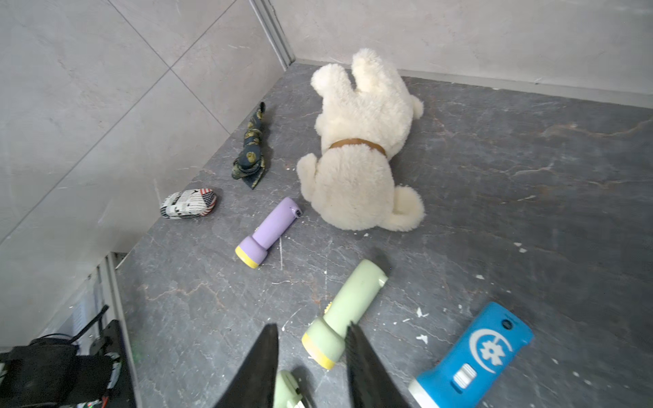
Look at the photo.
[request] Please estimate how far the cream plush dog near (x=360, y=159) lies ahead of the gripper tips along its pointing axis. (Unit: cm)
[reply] 21.2 centimeters ahead.
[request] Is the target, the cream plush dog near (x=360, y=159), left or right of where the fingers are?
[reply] For the cream plush dog near (x=360, y=159), it's right.
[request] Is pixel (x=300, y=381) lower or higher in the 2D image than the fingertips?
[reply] In the 2D image, pixel (x=300, y=381) appears lower than the fingertips.
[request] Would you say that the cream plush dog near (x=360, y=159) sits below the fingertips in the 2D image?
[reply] No.
